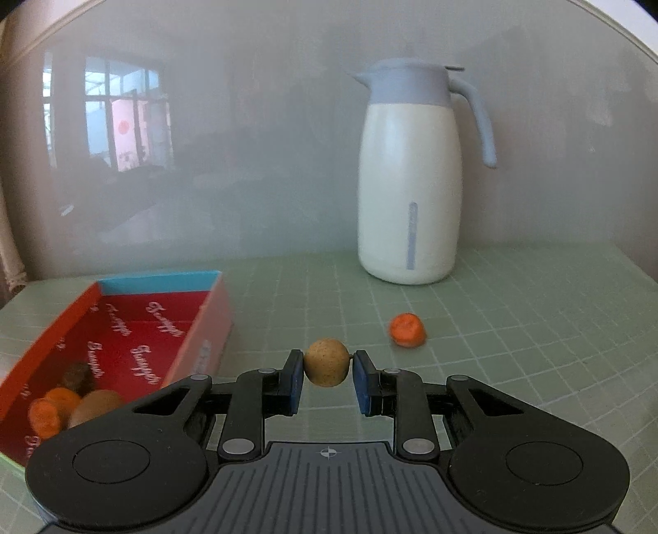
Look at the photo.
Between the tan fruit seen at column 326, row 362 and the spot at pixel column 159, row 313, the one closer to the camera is the tan fruit seen at column 326, row 362.
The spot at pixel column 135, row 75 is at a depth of 330mm.
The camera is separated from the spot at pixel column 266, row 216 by 447mm.
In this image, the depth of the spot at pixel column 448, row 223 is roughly 330mm.
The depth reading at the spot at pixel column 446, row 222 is 328mm.
